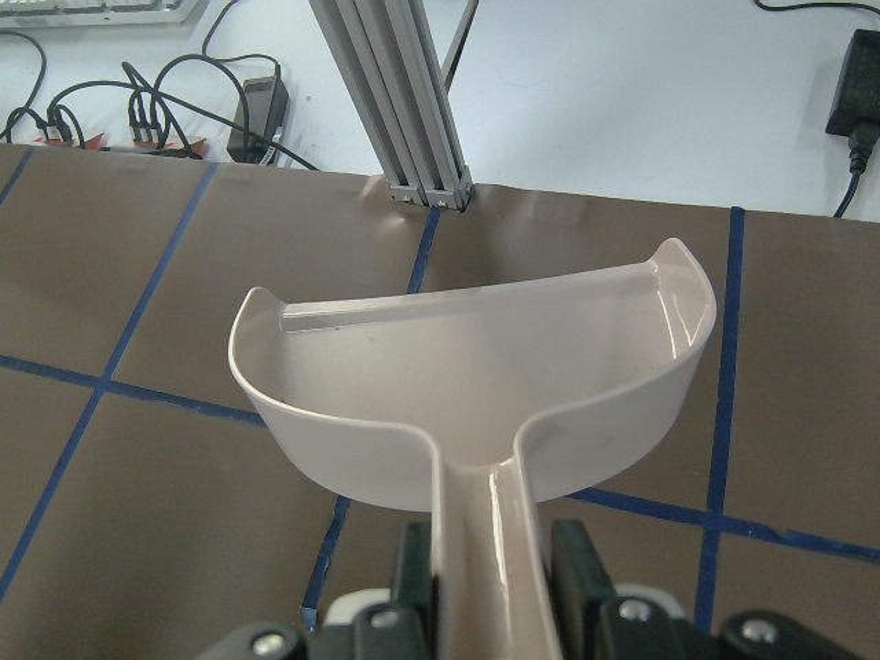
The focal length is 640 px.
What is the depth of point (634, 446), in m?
0.205
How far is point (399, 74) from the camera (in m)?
0.431
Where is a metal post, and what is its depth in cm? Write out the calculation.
Location: (399, 110)
Opposite edges: (359, 117), (444, 80)
Span in the image = sqrt((444 - 359)^2 + (117 - 80)^2) = 93 px
True span: about 6.8 cm
Depth = focal length * true span / span in the image = 640 * 6.8 / 93 = 46.8 cm
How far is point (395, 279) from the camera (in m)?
0.526
